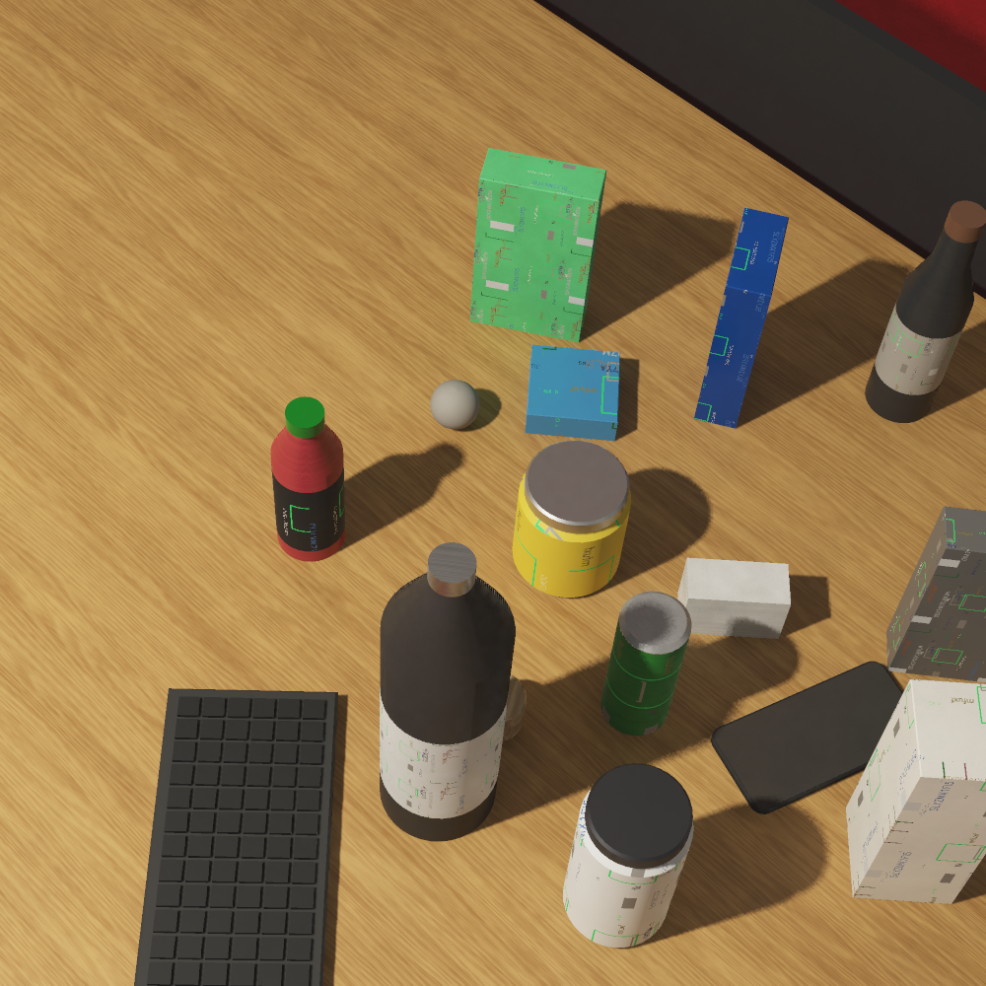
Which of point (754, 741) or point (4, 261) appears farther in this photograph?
point (4, 261)

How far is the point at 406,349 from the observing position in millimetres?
1577

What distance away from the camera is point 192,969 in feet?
4.004

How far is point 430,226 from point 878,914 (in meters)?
0.758

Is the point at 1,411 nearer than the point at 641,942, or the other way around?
the point at 641,942

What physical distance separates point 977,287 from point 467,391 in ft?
1.903

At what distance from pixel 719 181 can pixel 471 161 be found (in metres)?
0.243

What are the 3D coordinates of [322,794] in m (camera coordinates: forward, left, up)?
(1.306, 0.126, -0.224)

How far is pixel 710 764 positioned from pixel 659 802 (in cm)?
19.6

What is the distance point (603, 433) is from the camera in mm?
1521

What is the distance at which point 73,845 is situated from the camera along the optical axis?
1.287 meters

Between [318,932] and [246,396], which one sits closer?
[318,932]

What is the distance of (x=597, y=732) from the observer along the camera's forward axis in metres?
1.364

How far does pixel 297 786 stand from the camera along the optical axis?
130.9 cm

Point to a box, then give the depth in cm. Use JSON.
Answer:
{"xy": [922, 798], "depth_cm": 115.8}

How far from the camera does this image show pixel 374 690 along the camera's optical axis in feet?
4.510

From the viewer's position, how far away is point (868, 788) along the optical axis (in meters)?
1.271

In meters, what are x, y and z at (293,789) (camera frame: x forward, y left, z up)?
(1.307, 0.148, -0.220)
